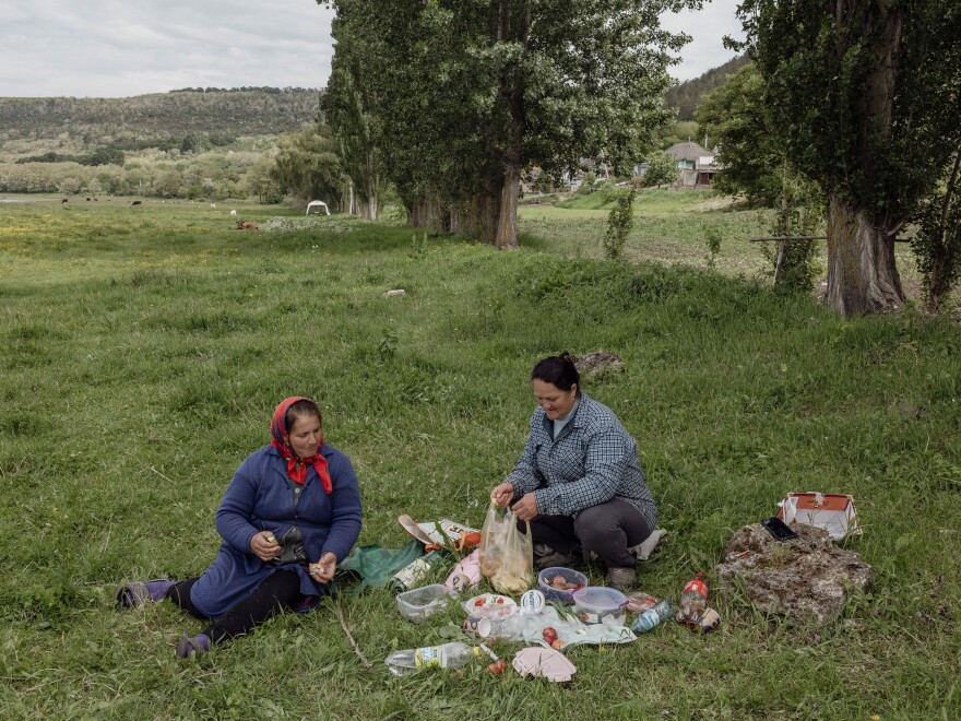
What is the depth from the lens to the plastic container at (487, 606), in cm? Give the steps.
Edge pixels: (463, 608), (517, 604)
Physical size across the view ≈ 30.1 cm
Size in pixels = √((517 - 463)² + (608 - 604)²) = 54 px
Focal length ≈ 740 px
Depth = focal length × physical size / size in pixels = 740 × 30.1 / 54 = 412.5 cm
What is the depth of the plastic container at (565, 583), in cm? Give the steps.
Edge pixels: (537, 584), (588, 584)
Physical size across the view ≈ 30.0 cm
Size in pixels = 588 - 537 = 51 px
Depth = focal length × physical size / size in pixels = 740 × 30.0 / 51 = 435.3 cm
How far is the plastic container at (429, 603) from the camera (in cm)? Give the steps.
Edge pixels: (398, 611), (454, 594)
Physical size across the view ≈ 33.3 cm
Size in pixels = √((454 - 398)² + (611 - 594)²) = 59 px
Depth = focal length × physical size / size in pixels = 740 × 33.3 / 59 = 417.7 cm
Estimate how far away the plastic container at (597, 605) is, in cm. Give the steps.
Edge pixels: (573, 601), (628, 601)
Physical size across the view ≈ 30.1 cm
Size in pixels = 628 - 573 = 55 px
Depth = focal length × physical size / size in pixels = 740 × 30.1 / 55 = 405.0 cm
